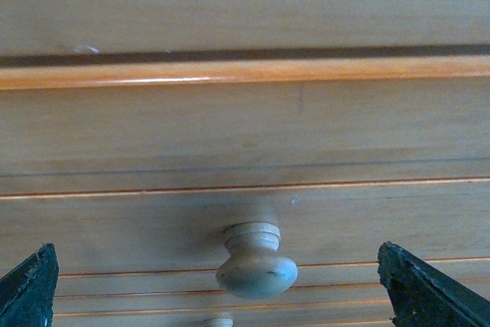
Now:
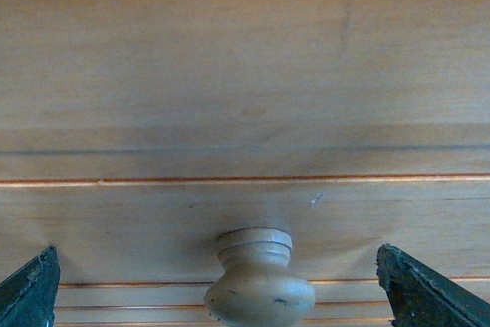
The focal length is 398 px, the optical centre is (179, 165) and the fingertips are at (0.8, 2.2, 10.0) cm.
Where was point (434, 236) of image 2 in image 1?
[385, 226]
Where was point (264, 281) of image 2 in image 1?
[259, 259]
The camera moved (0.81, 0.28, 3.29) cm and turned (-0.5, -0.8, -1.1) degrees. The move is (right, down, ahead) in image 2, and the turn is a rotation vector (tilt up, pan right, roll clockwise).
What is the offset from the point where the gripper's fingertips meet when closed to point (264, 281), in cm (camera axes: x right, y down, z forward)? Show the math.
Same point in image 1: (259, 259)
Lens distortion: small
Without the rotation = (259, 259) rotated by (0.5, 0.8, 1.1) degrees = (263, 257)
Disparity in y = 257 - 281 = -24 px
Pixels from centre = 257 - 165 = 92 px
Depth = (focal length × move down - pixels from centre × move ahead) / disparity = (398 × 0.28 - 92 × 3.29) / (-24) = (111.44 - 302.68) / (-24) = -191.24 / (-24) = 8.0 cm
Right of the camera = (x - centre x) × depth / focal length = (264 - 179) × 8.0 / 398 = 1.7 cm
Down from the camera = (y - centre y) × depth / focal length = (281 - 165) × 8.0 / 398 = 2.3 cm
Offset = (right, down, depth) - fingertips = (1.7, 2.3, 8.0) - (0.8, 2.2, 10.0) = (0.9, 0.1, -2.0) cm
Between the fingers? yes
